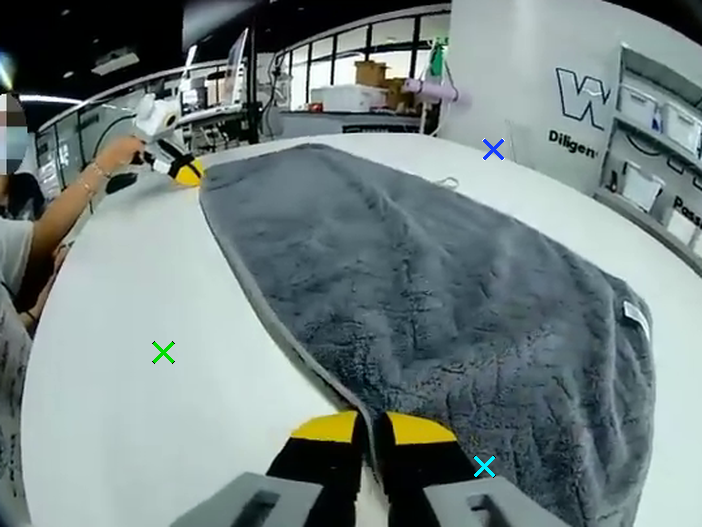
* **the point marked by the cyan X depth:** 8.9 centimetres.
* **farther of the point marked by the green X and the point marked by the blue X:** The point marked by the blue X.
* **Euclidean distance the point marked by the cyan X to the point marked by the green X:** 19.3 centimetres.
